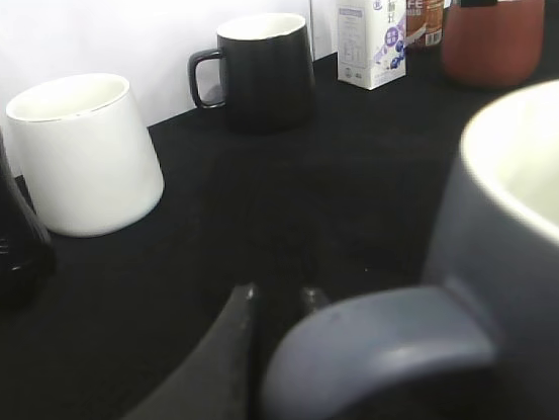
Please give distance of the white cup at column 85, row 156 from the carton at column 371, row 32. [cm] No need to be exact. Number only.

30

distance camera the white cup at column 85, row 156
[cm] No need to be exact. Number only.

31

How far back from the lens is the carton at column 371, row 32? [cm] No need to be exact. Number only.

47

